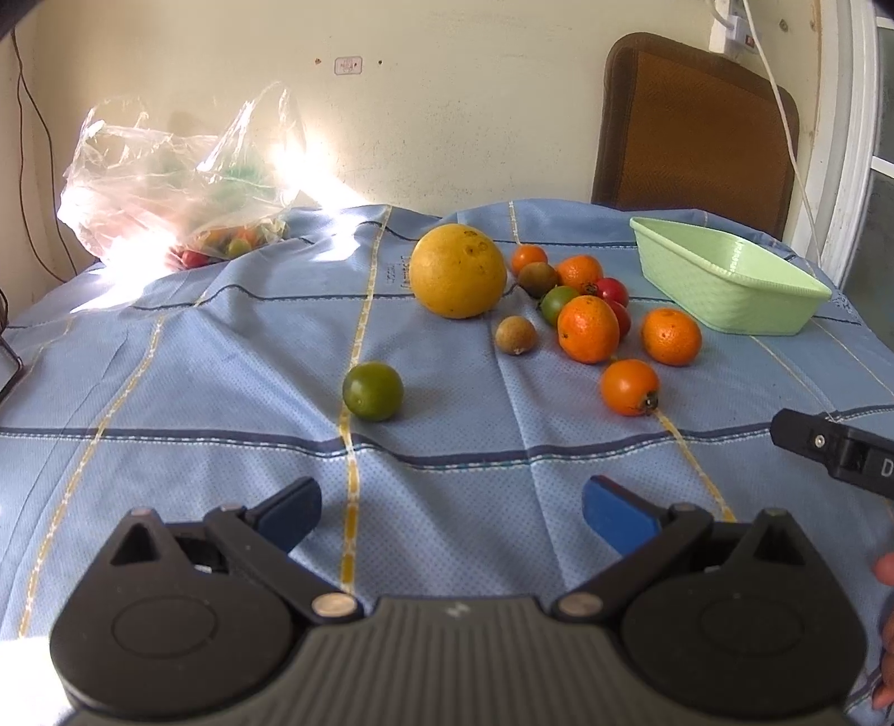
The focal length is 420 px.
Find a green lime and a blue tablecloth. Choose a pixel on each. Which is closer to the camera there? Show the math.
Green lime: pixel (373, 390), depth ≈ 17.9 cm
Blue tablecloth: pixel (224, 347), depth ≈ 21.3 cm
Comparison: 17.9 < 21.3
Answer: green lime
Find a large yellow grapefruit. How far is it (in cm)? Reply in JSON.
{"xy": [459, 271], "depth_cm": 24.1}
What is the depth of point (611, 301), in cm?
25.5
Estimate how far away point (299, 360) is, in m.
0.226
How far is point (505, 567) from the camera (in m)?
0.134
